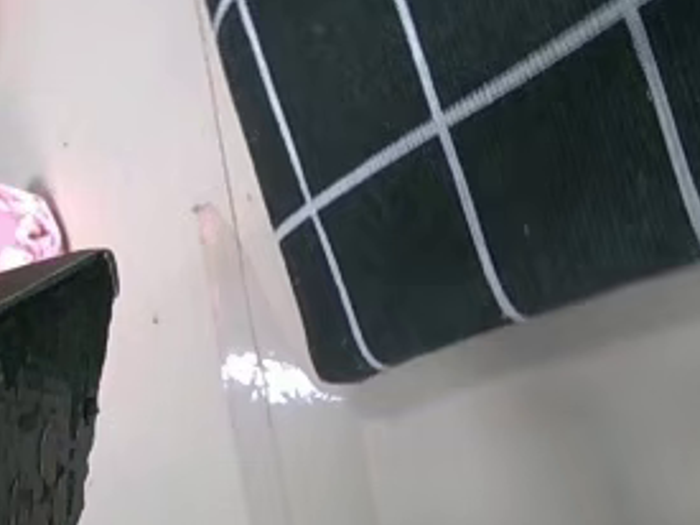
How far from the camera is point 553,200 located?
12.0 cm

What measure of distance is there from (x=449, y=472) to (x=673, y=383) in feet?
0.181

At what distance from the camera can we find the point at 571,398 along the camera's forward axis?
136mm

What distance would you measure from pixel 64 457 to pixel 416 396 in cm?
9.2

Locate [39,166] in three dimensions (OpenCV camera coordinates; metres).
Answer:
(-0.112, -0.035, 0.370)

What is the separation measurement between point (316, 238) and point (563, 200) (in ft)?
0.206

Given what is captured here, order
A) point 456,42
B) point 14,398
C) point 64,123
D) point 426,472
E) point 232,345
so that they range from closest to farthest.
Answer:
1. point 14,398
2. point 456,42
3. point 426,472
4. point 232,345
5. point 64,123

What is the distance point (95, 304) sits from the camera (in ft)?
0.318

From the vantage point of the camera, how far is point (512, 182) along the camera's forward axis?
126mm

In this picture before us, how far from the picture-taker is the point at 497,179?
128 mm

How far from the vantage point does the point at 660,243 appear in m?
0.109

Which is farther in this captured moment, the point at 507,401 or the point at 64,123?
the point at 64,123

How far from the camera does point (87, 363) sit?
0.093 meters

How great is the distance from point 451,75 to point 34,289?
68 mm

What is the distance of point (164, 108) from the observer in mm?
256

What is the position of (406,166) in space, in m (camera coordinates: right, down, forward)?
(0.008, -0.014, 0.145)

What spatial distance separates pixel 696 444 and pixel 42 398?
0.250 ft

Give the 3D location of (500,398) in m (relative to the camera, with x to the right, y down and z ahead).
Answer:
(0.022, 0.020, 0.150)

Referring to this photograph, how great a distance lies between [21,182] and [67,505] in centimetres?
33.2

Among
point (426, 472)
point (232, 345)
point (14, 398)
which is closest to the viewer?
point (14, 398)

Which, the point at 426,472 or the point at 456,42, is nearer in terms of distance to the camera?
the point at 456,42

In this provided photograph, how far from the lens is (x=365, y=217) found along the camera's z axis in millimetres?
158
